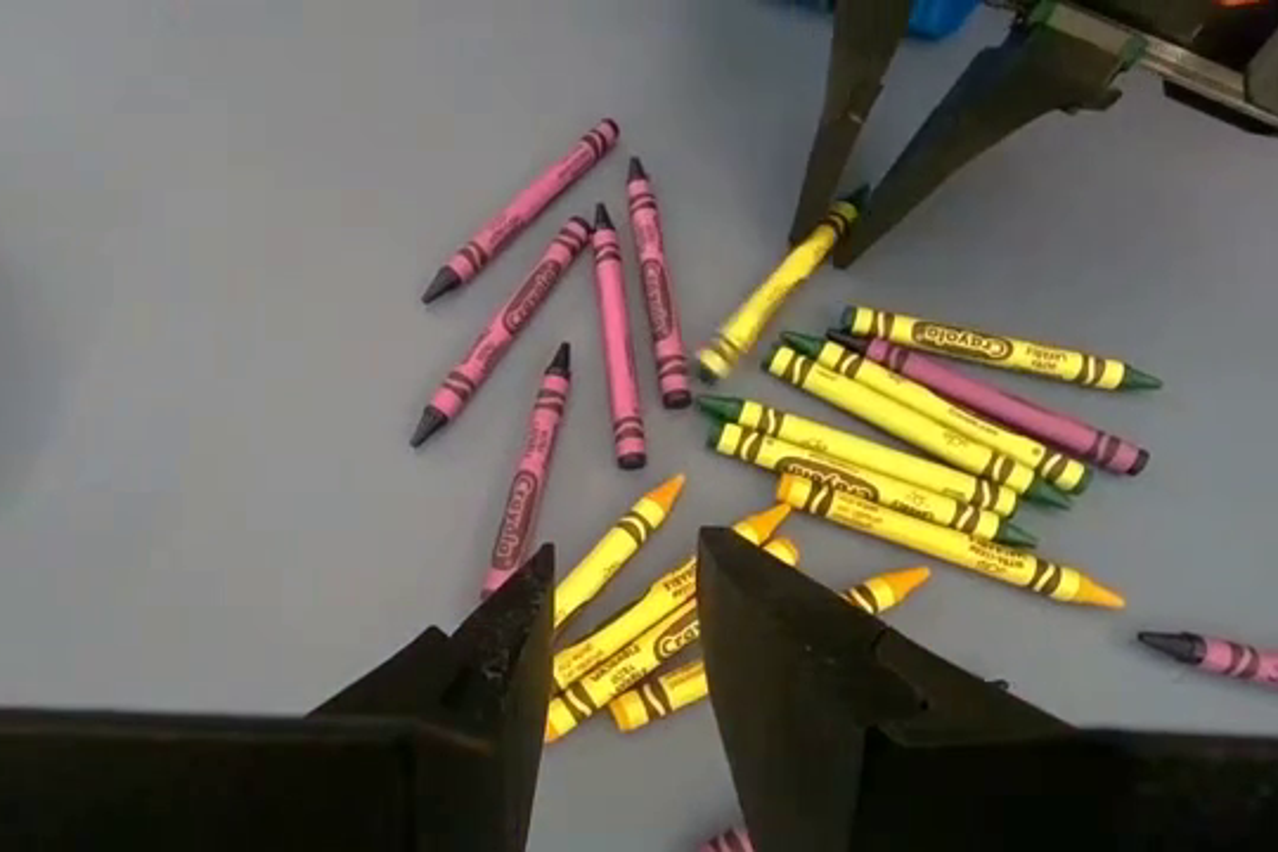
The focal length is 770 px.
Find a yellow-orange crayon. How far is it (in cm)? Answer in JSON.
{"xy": [995, 559], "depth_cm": 20.2}
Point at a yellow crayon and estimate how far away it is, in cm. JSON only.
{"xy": [959, 341], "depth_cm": 22.6}
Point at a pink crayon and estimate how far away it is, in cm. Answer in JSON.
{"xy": [500, 228], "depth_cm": 24.6}
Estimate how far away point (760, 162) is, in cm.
26.1
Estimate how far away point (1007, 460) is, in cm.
21.2
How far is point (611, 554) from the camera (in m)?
0.205
